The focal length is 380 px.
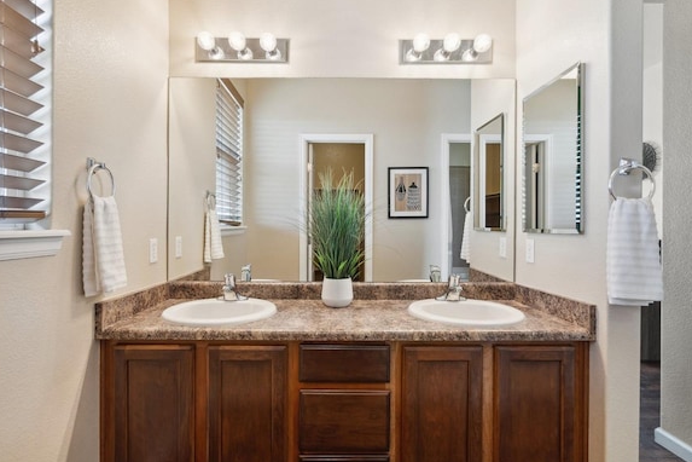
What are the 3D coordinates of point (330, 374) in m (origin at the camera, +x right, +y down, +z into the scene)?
(-0.06, 0.55, 1.45)

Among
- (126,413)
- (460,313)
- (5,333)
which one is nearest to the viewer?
(5,333)

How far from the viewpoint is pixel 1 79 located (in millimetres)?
1022

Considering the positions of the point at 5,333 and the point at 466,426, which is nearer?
the point at 5,333

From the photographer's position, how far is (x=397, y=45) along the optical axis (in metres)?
2.04

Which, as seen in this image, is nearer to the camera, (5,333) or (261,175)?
(5,333)

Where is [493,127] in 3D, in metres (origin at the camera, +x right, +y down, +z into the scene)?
(0.80, -0.57, 2.07)

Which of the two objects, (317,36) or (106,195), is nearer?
(106,195)

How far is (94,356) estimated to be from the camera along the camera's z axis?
1.42 m

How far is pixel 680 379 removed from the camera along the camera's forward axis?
6.88ft

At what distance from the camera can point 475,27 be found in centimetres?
204

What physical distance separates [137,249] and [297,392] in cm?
96

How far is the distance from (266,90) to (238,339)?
4.33 feet

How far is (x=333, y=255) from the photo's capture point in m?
1.82

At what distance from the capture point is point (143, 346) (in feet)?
4.74

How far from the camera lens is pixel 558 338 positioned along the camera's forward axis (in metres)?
1.44

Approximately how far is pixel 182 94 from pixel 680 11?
2.72 metres

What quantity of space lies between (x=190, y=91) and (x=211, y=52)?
0.24 m

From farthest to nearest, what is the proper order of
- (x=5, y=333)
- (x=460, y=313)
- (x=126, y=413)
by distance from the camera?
(x=460, y=313) > (x=126, y=413) > (x=5, y=333)

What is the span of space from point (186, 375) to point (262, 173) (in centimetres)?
109

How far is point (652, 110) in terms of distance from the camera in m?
3.89

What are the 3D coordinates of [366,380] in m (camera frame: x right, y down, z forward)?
(0.08, 0.57, 1.45)

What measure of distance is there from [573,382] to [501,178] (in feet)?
3.47
